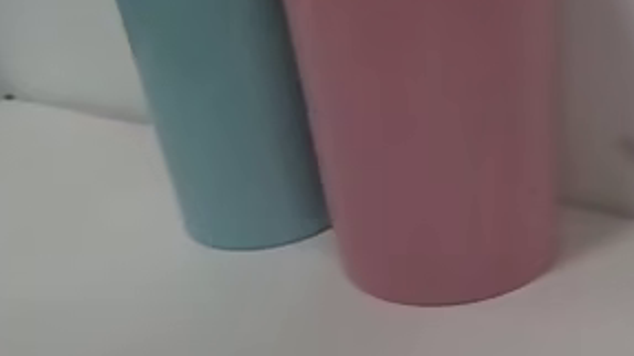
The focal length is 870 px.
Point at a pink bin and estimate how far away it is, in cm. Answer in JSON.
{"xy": [427, 60], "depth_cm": 45.9}
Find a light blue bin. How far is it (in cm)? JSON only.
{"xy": [204, 21], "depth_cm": 56.4}
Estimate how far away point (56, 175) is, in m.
0.871
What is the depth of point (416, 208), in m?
0.505
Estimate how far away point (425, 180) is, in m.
0.494
